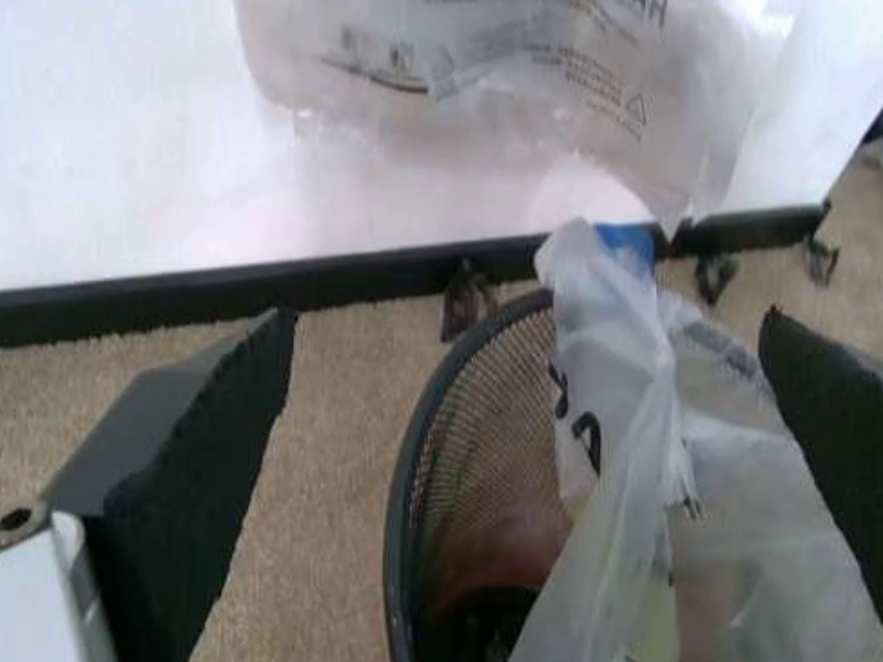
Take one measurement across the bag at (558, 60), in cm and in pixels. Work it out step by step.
True size ≈ 31.8 cm
Edge pixels: (247, 60), (775, 60)
Apparent size = 775 - 247 = 528 px
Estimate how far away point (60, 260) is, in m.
0.46
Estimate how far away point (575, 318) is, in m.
0.26
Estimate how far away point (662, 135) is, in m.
0.40
